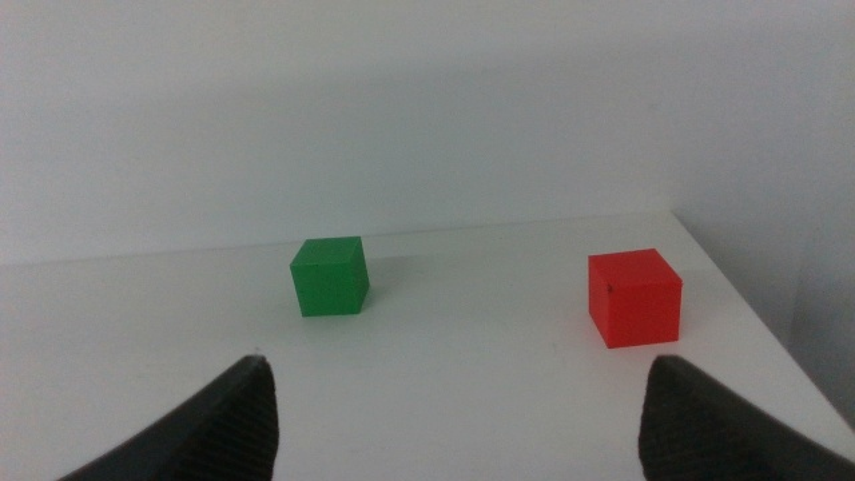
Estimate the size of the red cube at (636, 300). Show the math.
True size ~ 6.7 cm
Opposite edges: (631, 252), (641, 344)
Size in the image = sqrt((641 - 631)**2 + (344 - 252)**2) = 93 px
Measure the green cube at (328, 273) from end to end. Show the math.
True size ~ 6.8 cm
Opposite edges: (326, 238), (332, 314)
Size in the image = sqrt((332 - 326)**2 + (314 - 238)**2) = 76 px
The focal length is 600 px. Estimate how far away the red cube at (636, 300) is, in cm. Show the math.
Depth = focal length * true size / size in the image = 600 * 6.7 / 93 = 43.2 cm
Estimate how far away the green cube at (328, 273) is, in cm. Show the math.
Depth = focal length * true size / size in the image = 600 * 6.8 / 76 = 53.7 cm
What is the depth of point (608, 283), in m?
0.42
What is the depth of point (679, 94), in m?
0.59
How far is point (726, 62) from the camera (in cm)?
57.3
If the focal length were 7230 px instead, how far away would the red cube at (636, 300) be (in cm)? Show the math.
Depth = focal length * true size / size in the image = 7230 * 6.7 / 93 = 520.9 cm
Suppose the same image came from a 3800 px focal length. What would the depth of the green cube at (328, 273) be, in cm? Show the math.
Depth = focal length * true size / size in the image = 3800 * 6.8 / 76 = 340.0 cm
